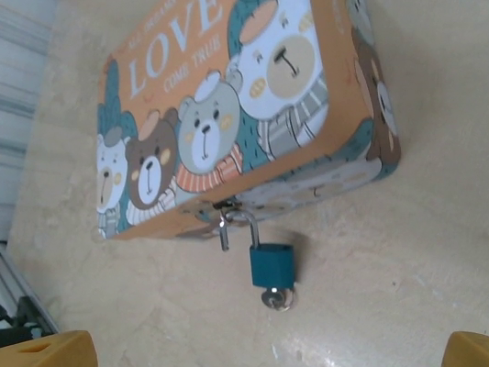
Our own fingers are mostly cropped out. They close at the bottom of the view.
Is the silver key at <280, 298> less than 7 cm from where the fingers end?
nope
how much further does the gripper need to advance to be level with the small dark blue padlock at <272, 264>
0.097 m
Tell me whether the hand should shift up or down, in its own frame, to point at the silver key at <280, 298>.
down
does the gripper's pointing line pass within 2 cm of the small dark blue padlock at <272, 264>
nope
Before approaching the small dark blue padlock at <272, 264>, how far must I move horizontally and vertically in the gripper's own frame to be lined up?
0.001 m right, 0.035 m down
